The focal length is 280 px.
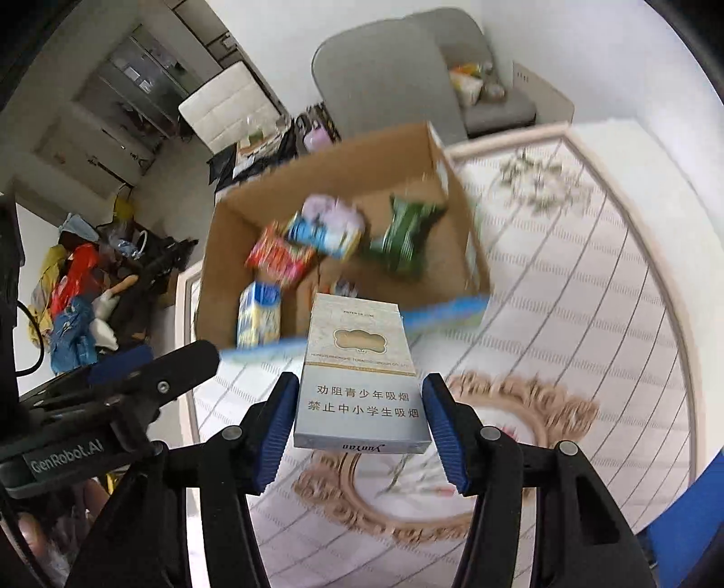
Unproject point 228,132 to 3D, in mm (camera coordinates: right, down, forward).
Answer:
(-648, -865, 1079)

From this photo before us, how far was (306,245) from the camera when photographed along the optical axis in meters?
0.395

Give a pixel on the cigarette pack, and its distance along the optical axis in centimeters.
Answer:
(360, 380), 11.7 centimeters

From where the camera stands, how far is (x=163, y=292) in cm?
152.4

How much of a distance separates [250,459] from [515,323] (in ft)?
1.058

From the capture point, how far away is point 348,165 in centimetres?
36.3

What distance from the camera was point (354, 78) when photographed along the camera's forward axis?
0.595m

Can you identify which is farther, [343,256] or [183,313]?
[183,313]

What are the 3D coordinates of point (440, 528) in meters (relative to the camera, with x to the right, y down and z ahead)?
(0.100, 0.274, 0.252)

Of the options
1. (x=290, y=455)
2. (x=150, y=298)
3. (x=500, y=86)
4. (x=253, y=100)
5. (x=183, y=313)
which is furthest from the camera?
(x=150, y=298)

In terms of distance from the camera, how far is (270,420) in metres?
0.085

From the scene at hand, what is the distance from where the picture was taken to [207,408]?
1.350ft

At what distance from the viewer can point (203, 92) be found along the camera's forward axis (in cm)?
85.6

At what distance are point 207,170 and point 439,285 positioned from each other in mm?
2622

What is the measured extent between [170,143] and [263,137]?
3.524m

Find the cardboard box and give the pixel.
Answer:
(226, 253)

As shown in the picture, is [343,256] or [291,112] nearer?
[343,256]

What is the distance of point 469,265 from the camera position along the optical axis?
300mm

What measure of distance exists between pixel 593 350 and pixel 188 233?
7.843ft
